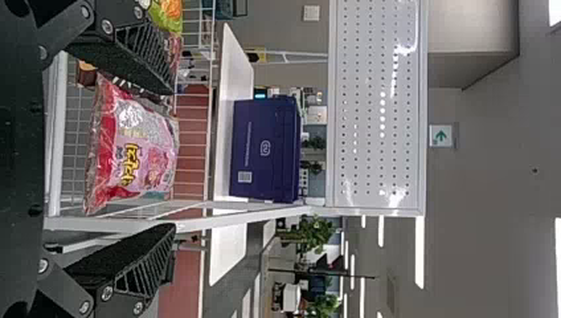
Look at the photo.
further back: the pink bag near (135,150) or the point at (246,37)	the point at (246,37)
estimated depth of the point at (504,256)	2.19 m
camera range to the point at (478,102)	2.61 m
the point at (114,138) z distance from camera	0.38 m
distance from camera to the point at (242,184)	1.43 m
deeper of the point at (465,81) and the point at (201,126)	the point at (465,81)
